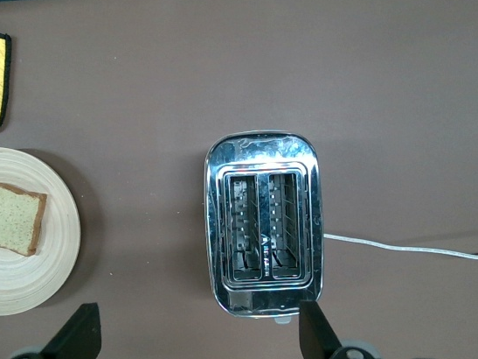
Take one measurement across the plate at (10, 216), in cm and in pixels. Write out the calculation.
True size ≈ 30.0 cm
Edges: (10, 149), (10, 313)
Size in the image = 313 − 149 = 164 px
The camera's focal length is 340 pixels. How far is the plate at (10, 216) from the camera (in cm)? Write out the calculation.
Distance = focal length × true size / size in the image = 340 × 30.0 / 164 = 62.2 cm
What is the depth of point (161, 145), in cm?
62.2
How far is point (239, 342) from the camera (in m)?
0.634
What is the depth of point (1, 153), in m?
0.597
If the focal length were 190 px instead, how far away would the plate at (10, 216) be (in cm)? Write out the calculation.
Distance = focal length × true size / size in the image = 190 × 30.0 / 164 = 34.8 cm
